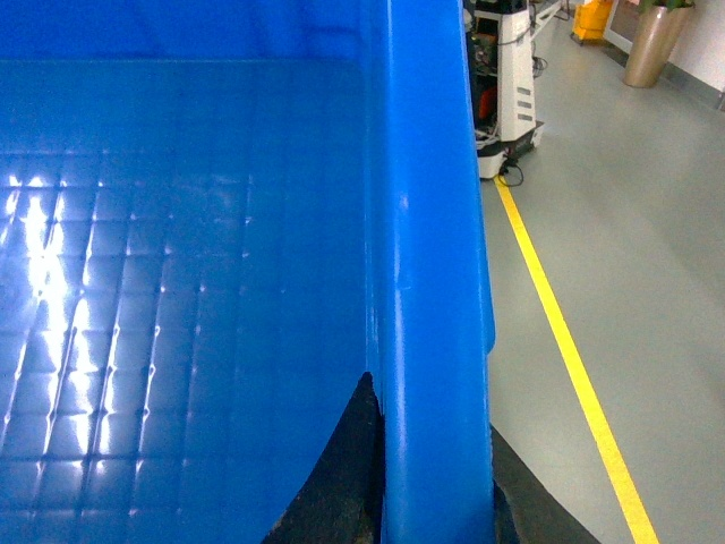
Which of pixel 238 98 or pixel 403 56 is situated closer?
pixel 403 56

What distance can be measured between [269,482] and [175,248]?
0.130 m

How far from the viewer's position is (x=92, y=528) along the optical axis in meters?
0.203

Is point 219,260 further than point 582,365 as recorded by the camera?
No

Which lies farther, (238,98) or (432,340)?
(238,98)

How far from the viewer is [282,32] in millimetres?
257

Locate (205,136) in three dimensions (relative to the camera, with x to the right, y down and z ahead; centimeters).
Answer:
(-9.7, -8.4, 26.2)

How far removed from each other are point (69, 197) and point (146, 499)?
6.68 inches

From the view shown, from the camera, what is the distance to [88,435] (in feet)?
0.704

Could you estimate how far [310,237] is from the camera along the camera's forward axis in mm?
245

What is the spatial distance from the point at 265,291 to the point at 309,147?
0.088m

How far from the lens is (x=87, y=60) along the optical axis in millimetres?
278

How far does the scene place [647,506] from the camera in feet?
3.468

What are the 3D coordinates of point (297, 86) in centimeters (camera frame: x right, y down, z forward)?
(-4.5, -11.7, 27.0)

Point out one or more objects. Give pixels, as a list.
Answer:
- white machine (510, 79)

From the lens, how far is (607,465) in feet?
3.630

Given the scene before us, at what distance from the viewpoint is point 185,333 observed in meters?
0.231

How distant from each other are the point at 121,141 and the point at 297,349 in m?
0.164
